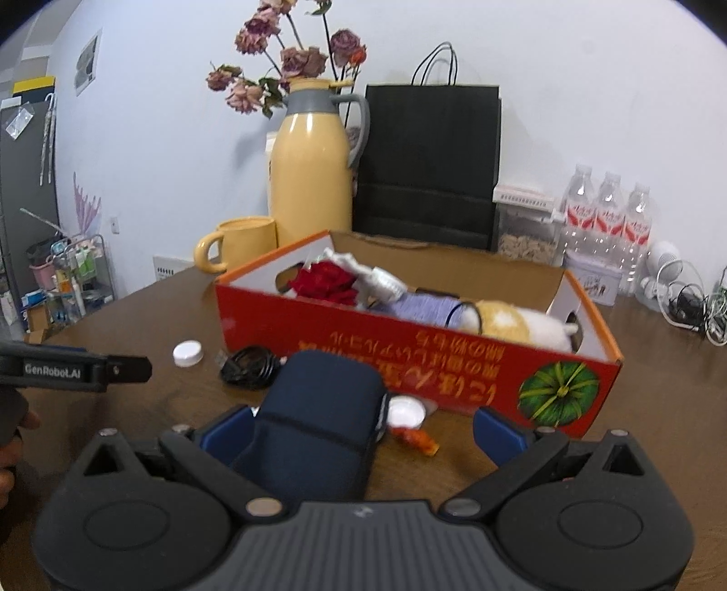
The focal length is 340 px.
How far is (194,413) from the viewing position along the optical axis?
0.757 ft

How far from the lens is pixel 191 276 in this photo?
501 mm

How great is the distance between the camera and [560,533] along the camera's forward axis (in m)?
0.04

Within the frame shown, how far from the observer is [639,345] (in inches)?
13.65

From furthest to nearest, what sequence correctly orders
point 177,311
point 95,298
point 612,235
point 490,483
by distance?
point 95,298 > point 612,235 > point 177,311 > point 490,483

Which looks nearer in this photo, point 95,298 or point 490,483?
point 490,483

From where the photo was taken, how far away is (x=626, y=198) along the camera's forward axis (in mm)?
473

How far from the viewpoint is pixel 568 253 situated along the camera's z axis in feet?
1.63

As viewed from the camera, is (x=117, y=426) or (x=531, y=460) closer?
(x=531, y=460)

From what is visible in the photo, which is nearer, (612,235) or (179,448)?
(179,448)

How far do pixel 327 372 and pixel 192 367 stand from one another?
153mm

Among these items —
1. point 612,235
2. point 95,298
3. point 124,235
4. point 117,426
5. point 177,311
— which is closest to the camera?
point 117,426

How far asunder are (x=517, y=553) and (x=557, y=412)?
20.6 cm

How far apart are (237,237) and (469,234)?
381mm

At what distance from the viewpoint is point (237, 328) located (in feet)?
0.94

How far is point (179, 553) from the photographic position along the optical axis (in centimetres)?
3.8

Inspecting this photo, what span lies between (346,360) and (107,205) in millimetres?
1756

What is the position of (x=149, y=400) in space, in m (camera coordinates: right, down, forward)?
(-0.181, 0.061, 0.238)

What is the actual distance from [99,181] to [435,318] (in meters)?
1.84

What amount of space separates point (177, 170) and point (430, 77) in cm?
88.3

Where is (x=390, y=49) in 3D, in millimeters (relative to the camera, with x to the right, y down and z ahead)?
(55, -598, 543)

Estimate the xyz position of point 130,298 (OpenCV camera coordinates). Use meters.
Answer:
(-0.357, -0.045, 0.424)

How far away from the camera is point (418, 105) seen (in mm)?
501
